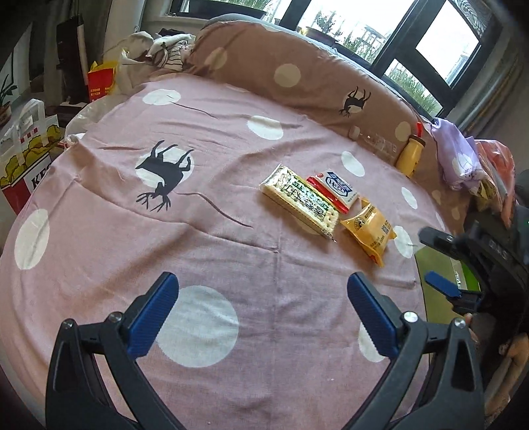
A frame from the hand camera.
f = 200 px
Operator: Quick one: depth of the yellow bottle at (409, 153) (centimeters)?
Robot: ~50.8 centimeters
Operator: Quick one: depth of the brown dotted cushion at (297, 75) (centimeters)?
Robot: ~43.9 centimeters
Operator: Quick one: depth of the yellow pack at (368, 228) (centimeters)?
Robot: ~24.6 centimeters
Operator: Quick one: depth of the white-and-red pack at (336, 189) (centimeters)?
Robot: ~28.1 centimeters
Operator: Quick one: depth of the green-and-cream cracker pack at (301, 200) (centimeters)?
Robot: ~24.8 centimeters
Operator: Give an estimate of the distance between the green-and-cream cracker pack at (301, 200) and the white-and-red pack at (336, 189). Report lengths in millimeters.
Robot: ~70 millimeters
